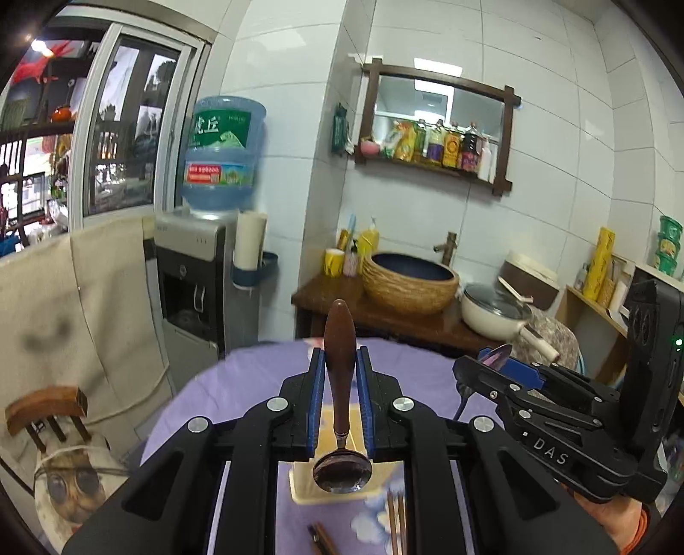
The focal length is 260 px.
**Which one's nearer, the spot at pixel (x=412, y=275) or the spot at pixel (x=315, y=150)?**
The spot at pixel (x=315, y=150)

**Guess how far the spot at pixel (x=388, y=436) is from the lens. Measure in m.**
0.068 m

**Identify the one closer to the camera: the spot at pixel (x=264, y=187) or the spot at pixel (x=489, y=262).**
The spot at pixel (x=264, y=187)

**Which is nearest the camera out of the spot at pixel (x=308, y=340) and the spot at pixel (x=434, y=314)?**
The spot at pixel (x=308, y=340)

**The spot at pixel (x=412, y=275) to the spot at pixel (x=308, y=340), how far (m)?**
0.640 m

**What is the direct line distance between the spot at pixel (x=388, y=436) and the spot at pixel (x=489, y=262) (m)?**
1.274 m

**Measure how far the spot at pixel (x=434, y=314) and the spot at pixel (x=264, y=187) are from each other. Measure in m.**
0.786 m

